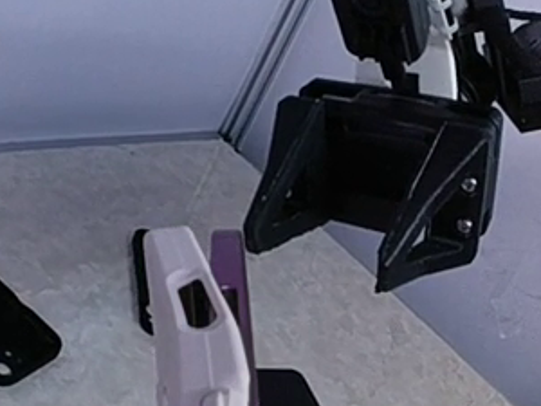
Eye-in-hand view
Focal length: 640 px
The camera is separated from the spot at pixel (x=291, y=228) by 0.280 m.
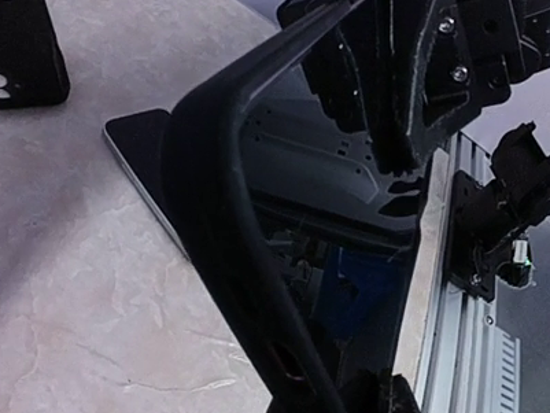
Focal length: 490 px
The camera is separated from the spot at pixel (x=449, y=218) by 0.548 m.
